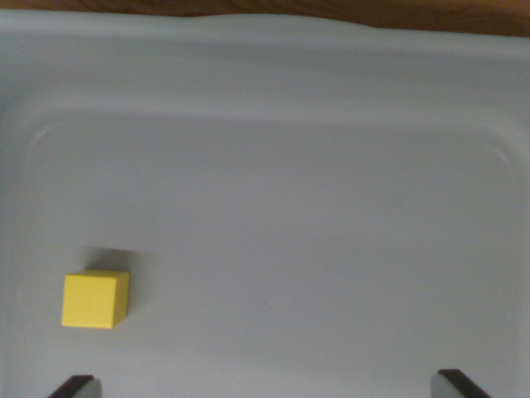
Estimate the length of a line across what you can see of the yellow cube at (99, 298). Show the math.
Physical size ≈ 5.8 cm
Opposite edges: (63, 297), (128, 300)
Size in pixels = √((128 − 63)² + (300 − 297)²) = 65 px
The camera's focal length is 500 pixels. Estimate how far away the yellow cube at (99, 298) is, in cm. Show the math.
Depth = focal length × physical size / size in pixels = 500 × 5.8 / 65 = 44.6 cm
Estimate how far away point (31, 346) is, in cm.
47.8
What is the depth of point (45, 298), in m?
0.480
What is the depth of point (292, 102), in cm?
48.6
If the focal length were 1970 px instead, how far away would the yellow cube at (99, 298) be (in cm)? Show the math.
Depth = focal length × physical size / size in pixels = 1970 × 5.8 / 65 = 175.8 cm
